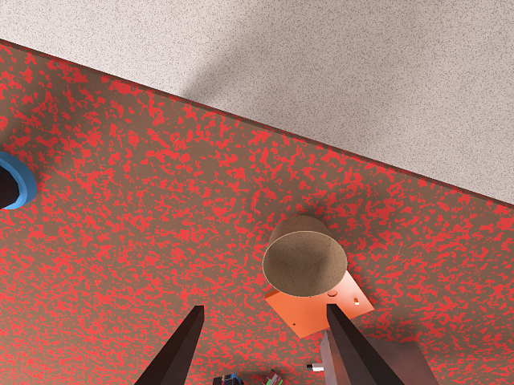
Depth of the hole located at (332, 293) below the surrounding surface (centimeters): 0.3
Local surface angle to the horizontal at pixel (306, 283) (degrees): 80
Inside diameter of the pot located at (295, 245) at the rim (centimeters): 11.4
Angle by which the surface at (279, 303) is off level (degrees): 0
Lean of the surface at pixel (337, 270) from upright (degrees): 10
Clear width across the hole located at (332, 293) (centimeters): 1.7
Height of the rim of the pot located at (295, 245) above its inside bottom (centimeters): 5.5
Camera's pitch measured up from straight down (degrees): 24
